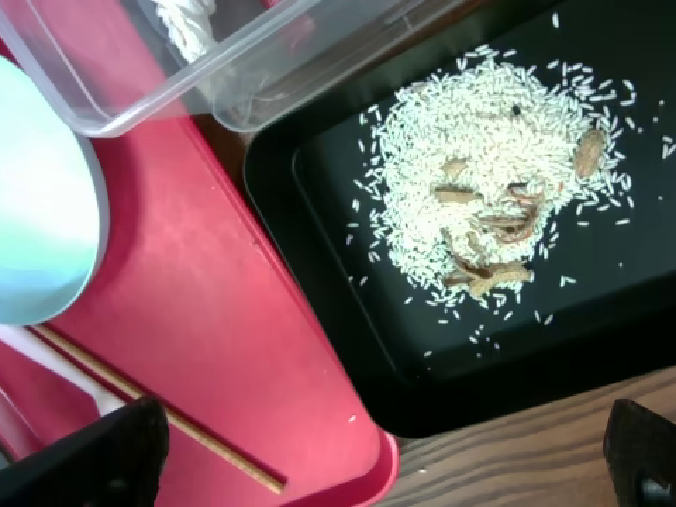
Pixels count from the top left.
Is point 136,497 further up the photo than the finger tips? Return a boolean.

False.

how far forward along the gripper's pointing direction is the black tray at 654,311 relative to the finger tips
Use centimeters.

14.0 cm from the fingertips.

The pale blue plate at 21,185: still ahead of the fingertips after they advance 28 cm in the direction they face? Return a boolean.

False

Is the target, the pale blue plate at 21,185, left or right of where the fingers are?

Pretty sure it's left.

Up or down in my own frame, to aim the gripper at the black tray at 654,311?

It's down in the gripper's frame.

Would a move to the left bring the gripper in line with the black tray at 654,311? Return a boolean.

False

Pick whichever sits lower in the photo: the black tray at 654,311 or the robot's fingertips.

In the photo, the robot's fingertips appear lower than the black tray at 654,311.

